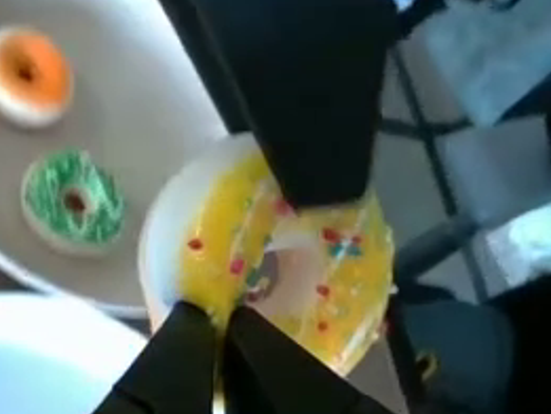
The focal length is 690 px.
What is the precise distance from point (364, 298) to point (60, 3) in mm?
297

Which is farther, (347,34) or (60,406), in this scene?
(60,406)

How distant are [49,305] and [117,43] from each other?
173 millimetres

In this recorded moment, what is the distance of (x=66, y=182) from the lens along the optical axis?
293 mm

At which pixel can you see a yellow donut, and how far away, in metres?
(290, 250), 0.114 metres

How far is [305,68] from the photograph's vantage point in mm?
99

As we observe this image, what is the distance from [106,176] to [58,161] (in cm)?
2.4

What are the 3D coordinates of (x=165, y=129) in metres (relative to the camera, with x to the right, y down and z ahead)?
(-0.061, -0.042, 0.371)

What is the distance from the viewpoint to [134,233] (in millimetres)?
323

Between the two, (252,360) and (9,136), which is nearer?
(252,360)

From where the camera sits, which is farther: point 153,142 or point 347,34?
point 153,142

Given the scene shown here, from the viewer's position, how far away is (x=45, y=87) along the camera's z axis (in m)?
0.311

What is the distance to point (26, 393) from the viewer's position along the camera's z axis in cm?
25.7

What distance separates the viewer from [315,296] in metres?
0.116

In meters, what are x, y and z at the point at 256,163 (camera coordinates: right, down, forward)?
(-0.003, -0.007, 0.110)

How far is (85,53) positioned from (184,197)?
10.93 inches

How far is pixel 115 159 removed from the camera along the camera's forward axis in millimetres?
340

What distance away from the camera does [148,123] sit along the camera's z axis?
14.39 inches
